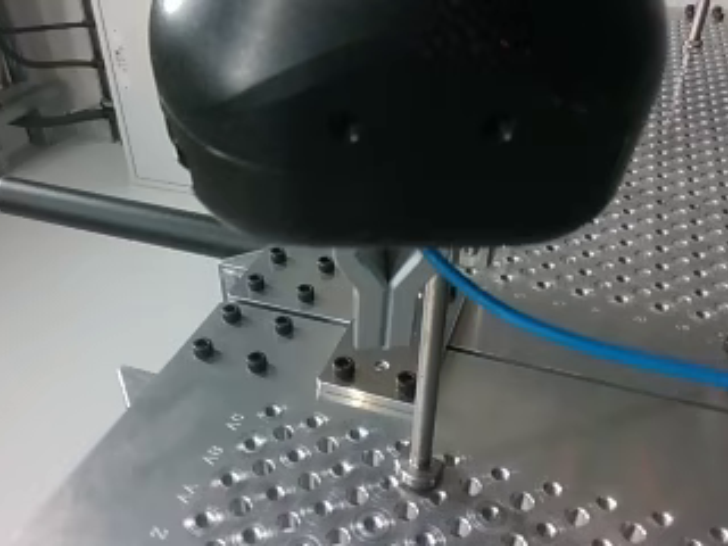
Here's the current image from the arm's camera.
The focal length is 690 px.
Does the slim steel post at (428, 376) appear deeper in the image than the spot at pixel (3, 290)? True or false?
False
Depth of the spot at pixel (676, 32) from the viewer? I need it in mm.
It's about 790 mm away.
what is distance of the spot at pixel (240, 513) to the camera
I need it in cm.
I'd estimate 26.0 cm.
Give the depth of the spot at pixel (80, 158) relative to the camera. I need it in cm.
I'd estimate 210.7 cm.
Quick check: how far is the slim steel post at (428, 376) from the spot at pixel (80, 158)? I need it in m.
2.103 m or so.
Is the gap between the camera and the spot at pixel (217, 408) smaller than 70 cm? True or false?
True
